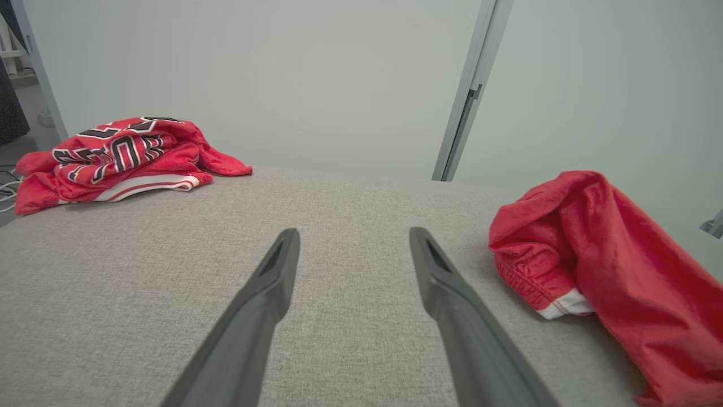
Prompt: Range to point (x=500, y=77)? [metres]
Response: 0.644

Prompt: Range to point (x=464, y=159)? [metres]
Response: 0.748

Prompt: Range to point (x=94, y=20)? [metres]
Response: 0.535

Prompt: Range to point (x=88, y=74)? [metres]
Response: 0.587

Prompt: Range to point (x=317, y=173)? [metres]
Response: 0.433

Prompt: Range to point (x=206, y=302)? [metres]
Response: 0.202

